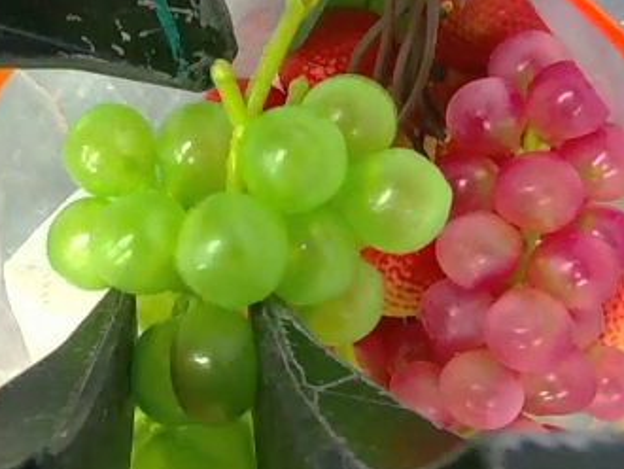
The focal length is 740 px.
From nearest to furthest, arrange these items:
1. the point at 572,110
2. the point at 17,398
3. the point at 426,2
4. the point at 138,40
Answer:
the point at 17,398
the point at 138,40
the point at 572,110
the point at 426,2

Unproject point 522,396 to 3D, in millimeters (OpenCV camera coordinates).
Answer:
(46, 36, 173)

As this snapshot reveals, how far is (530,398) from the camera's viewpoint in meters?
0.17

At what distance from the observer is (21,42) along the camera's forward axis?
11.1cm

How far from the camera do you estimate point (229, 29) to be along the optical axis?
127 mm

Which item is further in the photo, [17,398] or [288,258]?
[288,258]

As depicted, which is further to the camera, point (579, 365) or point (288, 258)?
point (579, 365)

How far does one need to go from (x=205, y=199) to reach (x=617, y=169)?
0.10m

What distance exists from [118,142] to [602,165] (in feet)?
0.35

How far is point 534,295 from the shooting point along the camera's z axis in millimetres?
166

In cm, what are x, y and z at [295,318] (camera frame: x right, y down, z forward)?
(-0.3, 1.4, 12.6)

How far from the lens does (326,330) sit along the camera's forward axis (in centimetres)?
14.1

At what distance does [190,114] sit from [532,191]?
76 mm

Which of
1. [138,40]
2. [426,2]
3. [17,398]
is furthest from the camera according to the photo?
[426,2]

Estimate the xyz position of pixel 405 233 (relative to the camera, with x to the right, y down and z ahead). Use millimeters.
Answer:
(16, 0, 134)

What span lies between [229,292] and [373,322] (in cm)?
3.7

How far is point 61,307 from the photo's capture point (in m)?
0.35

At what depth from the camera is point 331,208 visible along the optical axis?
137mm

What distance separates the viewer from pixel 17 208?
0.35 metres

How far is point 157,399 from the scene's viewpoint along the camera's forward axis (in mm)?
121

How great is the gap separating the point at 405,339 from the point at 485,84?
66 mm

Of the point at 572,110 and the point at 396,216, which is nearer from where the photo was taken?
the point at 396,216

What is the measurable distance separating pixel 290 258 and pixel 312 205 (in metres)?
0.01
